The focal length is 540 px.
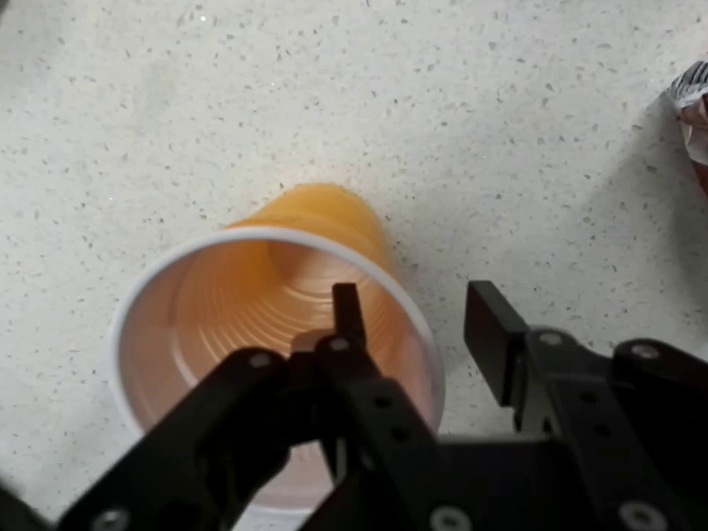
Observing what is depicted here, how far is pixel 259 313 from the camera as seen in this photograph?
22.7cm

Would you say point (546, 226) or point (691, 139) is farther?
point (546, 226)

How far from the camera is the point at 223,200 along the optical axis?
24.9 cm

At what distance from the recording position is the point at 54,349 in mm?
286

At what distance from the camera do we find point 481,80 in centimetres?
22.4

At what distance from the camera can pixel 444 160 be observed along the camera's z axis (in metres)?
0.237

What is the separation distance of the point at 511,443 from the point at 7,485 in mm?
356

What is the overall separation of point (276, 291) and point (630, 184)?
16.0 cm

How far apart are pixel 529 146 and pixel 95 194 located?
20.0cm

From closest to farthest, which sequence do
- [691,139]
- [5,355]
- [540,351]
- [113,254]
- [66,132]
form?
[540,351]
[691,139]
[66,132]
[113,254]
[5,355]

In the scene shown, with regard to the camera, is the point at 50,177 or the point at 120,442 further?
the point at 120,442

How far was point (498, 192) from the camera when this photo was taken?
0.241 m

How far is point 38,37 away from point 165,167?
0.249 feet

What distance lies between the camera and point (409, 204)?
245 millimetres

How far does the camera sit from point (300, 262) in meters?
0.253

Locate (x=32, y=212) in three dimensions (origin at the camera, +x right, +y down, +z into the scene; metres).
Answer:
(-0.159, -0.026, 0.256)

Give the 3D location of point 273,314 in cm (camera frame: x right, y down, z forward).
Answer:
(-3.5, 2.1, 23.4)

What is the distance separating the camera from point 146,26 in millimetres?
221

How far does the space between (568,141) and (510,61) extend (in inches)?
1.65

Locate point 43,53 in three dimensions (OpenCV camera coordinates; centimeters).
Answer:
(-13.6, -9.3, 22.7)

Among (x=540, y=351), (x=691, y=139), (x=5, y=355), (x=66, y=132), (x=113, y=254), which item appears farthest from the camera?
(x=5, y=355)

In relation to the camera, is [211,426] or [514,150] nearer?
[211,426]

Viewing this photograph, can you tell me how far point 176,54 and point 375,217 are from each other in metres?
0.111
